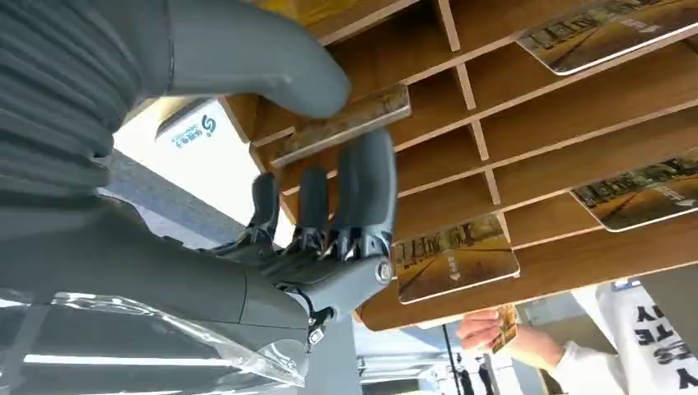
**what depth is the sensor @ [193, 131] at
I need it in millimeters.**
219 millimeters

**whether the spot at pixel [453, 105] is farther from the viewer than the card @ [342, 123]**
yes

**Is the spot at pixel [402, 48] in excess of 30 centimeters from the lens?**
no

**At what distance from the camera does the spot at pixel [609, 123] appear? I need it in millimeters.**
142 millimeters

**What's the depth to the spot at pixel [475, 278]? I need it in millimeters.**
146 millimeters

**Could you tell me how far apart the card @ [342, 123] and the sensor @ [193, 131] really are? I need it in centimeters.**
13.1 centimeters

